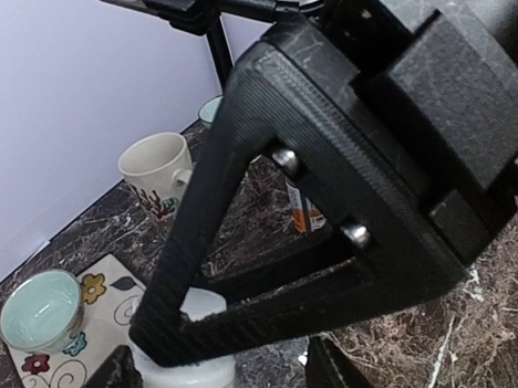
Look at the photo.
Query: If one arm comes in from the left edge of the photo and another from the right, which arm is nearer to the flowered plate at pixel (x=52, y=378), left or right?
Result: left
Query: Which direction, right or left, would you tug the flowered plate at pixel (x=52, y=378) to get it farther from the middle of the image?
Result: left
